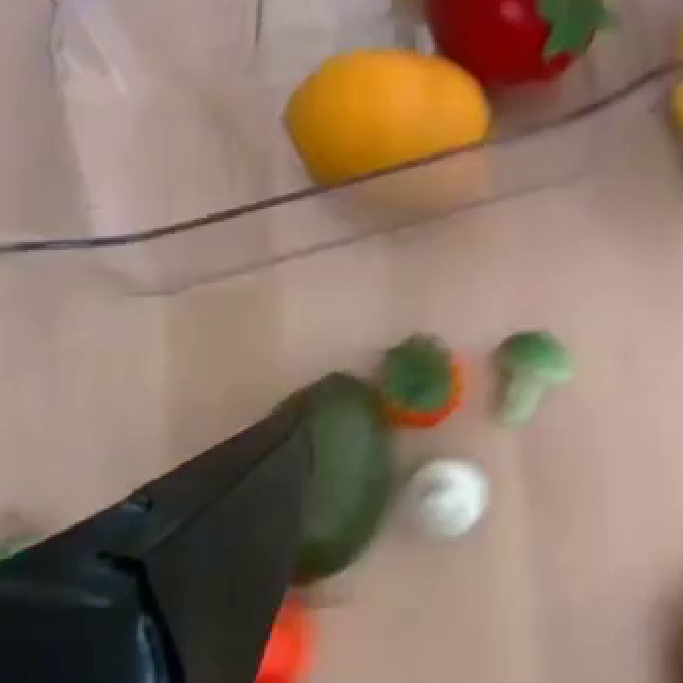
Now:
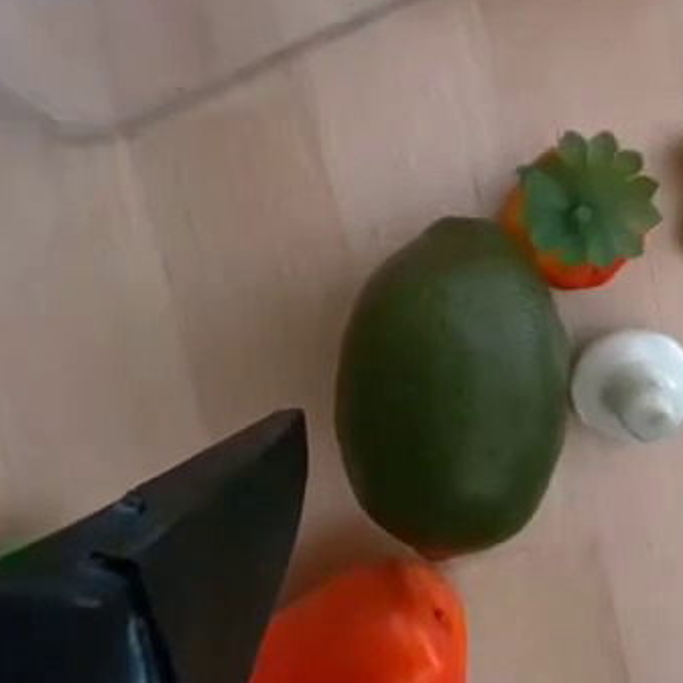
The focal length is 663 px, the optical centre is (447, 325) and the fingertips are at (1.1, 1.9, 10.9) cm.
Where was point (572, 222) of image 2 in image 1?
[407, 385]
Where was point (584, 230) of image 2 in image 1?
[413, 391]
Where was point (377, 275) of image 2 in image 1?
[288, 399]
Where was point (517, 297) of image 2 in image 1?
[366, 424]
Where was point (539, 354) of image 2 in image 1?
[376, 462]
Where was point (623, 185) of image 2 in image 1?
[441, 367]
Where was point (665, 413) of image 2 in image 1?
[468, 517]
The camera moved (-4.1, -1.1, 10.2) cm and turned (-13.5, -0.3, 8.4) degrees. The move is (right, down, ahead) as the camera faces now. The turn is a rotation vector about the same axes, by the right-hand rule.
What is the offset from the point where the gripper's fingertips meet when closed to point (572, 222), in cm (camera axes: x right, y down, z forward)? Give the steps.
Same point in image 1: (407, 385)
Lens distortion: small
Corrected for the turn = (407, 385) rotated by (13.5, 0.3, -8.4) degrees = (408, 234)
Disparity in x = 408 - 572 = -164 px
Pixels from centre = 408 - 447 = -39 px
Depth = (focal length * move right - pixels from centre * move ahead) / disparity = (663 * (-4.1) - (-39) * 10.2) / (-164) = (-2718.3 - (-397.8)) / (-164) = -2320.5 / (-164) = 14.1 cm
Right of the camera = (x - centre x) * depth / focal length = (572 - 447) * 14.1 / 663 = 2.7 cm
Down from the camera = (y - centre y) * depth / focal length = (222 - 325) * 14.1 / 663 = -2.2 cm
From the fingertips = (right, down, depth) - fingertips = (2.7, -2.2, 14.1) - (1.1, 1.9, 10.9) = (1.6, -4.1, 3.2) cm
Between the fingers? no
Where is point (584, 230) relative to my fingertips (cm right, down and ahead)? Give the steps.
Same point in image 1: (413, 391)
Lens distortion: small
Corrected for the turn = (413, 391) rotated by (13.5, 0.3, -8.4) degrees = (415, 239)
Disparity in x = 415 - 584 = -169 px
Pixels from centre = 415 - 447 = -32 px
Depth = (focal length * move right - pixels from centre * move ahead) / disparity = (663 * (-4.1) - (-32) * 10.2) / (-169) = (-2718.3 - (-326.4)) / (-169) = -2391.9 / (-169) = 14.2 cm
Right of the camera = (x - centre x) * depth / focal length = (584 - 447) * 14.2 / 663 = 2.9 cm
Down from the camera = (y - centre y) * depth / focal length = (230 - 325) * 14.2 / 663 = -2.0 cm
From the fingertips = (right, down, depth) - fingertips = (2.9, -2.0, 14.2) - (1.1, 1.9, 10.9) = (1.8, -3.9, 3.3) cm
Between the fingers? no
